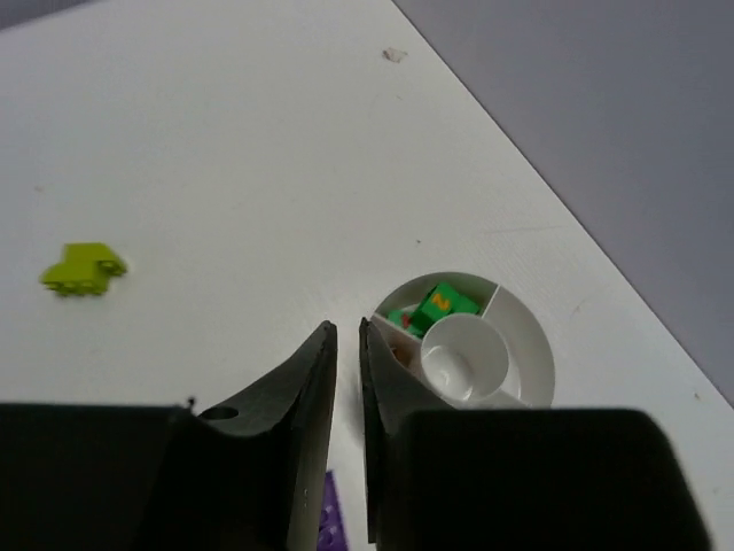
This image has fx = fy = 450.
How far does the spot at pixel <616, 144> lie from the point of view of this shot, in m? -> 0.404 m.
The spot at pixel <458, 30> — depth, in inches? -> 20.5 in.
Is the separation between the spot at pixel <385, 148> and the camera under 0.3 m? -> No.
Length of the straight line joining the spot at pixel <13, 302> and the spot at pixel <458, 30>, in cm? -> 55.4 cm.
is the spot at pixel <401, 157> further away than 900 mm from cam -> No.
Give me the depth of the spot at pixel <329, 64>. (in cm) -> 55.4 cm.
